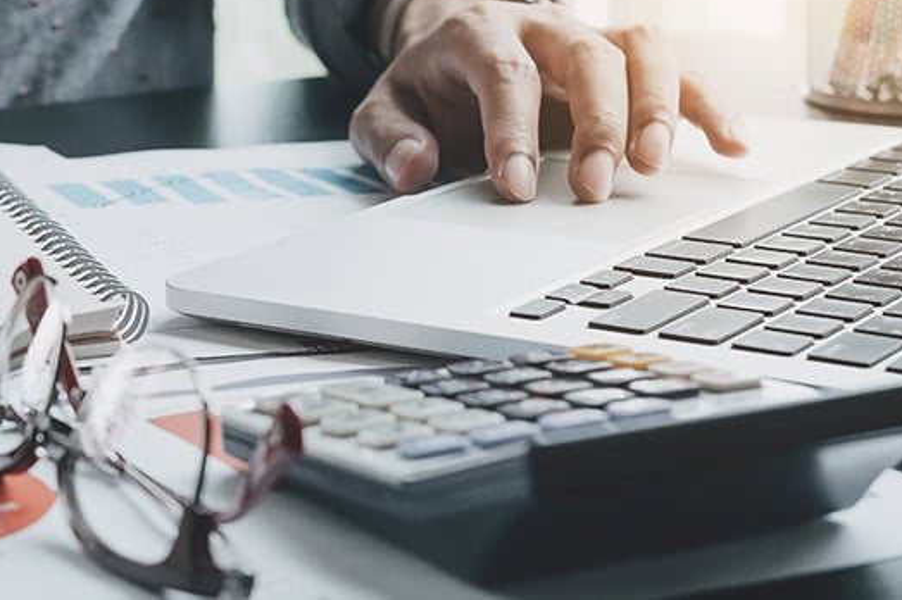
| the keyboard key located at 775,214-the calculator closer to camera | calculator |
